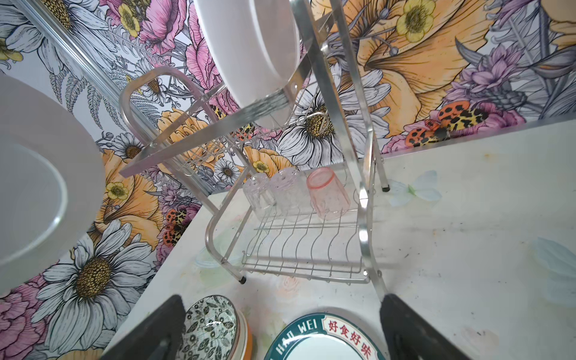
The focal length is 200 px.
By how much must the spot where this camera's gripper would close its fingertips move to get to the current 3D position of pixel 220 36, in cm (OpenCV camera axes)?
(-4.7, -16.2, 6.1)

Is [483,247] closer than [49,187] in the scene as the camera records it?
No

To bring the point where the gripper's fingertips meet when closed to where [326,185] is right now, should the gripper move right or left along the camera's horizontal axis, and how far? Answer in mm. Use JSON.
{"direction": "right", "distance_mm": 80}

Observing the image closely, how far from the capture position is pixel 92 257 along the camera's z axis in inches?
24.23

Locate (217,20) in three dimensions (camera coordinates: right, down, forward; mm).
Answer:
(-49, -120, 152)

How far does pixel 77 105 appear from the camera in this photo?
632mm

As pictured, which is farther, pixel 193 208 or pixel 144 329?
pixel 193 208

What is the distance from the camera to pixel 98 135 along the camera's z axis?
26.19 inches

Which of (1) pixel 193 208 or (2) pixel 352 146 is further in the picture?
(1) pixel 193 208

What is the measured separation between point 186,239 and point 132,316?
0.250 m

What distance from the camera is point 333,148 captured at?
0.604 m

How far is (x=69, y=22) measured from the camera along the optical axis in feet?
1.943

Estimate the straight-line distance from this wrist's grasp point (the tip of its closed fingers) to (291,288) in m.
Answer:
0.343

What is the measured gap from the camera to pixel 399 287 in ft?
1.048

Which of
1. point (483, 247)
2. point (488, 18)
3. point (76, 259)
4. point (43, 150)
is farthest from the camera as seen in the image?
point (76, 259)

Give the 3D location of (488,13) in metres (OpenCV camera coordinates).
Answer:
(0.340, -0.275, 0.334)

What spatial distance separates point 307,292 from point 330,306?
0.051 meters

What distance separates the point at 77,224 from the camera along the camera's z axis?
22.6 cm

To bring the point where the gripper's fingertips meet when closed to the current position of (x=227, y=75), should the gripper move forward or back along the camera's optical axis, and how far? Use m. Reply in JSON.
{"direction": "forward", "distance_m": 0.074}

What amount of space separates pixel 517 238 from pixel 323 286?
29.4 centimetres

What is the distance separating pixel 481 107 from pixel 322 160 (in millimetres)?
374

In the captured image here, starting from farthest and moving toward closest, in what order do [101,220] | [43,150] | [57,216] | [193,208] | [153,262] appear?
[193,208], [153,262], [101,220], [57,216], [43,150]

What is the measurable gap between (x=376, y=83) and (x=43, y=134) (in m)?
0.535

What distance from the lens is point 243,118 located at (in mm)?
154

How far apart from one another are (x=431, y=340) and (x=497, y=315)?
0.992ft

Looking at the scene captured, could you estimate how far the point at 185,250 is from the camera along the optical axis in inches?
27.71

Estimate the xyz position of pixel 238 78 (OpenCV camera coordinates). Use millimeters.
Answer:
(-38, -91, 175)
